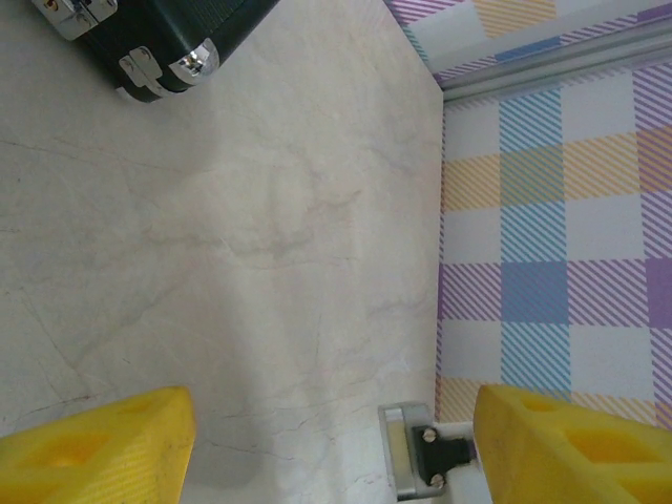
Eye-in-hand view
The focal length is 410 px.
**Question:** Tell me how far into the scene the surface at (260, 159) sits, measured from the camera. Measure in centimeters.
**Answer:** 29.5 centimetres

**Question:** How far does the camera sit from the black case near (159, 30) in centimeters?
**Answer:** 16.3 centimetres

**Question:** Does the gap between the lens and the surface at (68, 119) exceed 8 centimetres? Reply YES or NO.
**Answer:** YES

